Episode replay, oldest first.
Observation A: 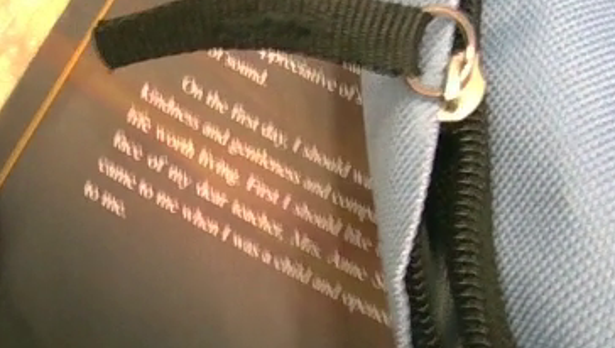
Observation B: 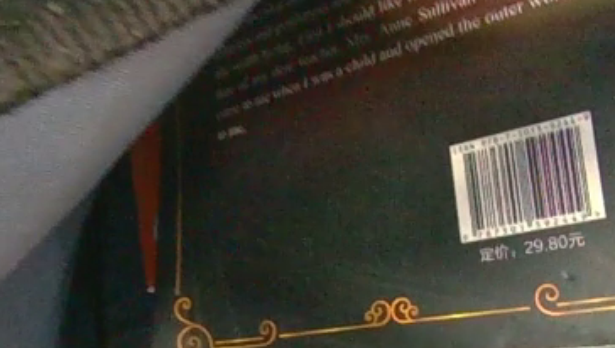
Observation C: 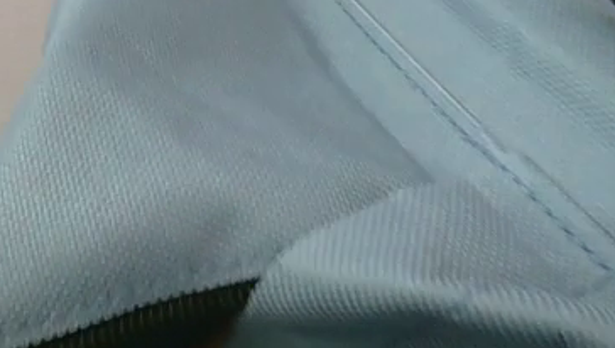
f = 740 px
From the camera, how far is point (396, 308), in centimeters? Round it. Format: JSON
{"estimate_cm": 11}

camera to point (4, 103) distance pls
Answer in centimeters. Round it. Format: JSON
{"estimate_cm": 41}

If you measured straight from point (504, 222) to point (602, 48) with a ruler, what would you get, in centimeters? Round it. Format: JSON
{"estimate_cm": 4}

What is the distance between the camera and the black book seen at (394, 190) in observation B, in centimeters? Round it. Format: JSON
{"estimate_cm": 18}

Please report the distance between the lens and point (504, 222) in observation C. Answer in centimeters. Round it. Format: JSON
{"estimate_cm": 12}

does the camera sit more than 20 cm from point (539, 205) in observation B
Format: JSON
{"estimate": false}

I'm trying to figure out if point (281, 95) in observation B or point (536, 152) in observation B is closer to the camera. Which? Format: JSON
{"estimate": "point (536, 152) in observation B"}

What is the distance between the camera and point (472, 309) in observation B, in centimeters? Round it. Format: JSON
{"estimate_cm": 17}

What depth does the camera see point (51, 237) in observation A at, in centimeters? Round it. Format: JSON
{"estimate_cm": 17}

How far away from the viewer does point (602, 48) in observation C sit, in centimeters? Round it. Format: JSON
{"estimate_cm": 14}

